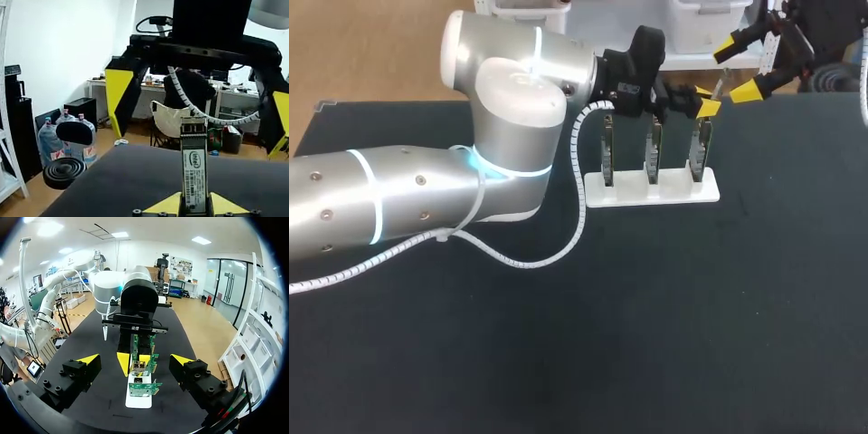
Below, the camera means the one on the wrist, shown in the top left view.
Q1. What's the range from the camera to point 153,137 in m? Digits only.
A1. 2.53

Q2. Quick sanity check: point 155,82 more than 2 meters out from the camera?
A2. Yes

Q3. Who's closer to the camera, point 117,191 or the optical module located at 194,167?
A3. optical module located at 194,167

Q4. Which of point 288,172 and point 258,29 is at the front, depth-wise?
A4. point 288,172

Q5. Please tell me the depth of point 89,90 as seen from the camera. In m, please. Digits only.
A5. 2.82

